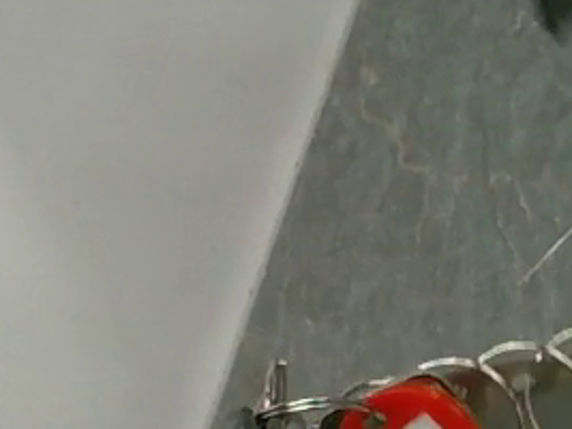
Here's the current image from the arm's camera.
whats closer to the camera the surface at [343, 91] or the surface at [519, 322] the surface at [519, 322]
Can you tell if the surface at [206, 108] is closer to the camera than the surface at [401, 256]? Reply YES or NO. NO
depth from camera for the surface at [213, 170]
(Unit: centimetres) 90.5 cm
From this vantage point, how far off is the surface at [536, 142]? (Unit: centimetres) 73.2 cm
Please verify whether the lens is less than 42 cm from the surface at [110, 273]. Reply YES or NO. NO
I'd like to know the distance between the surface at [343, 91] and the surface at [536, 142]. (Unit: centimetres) 28.0 cm
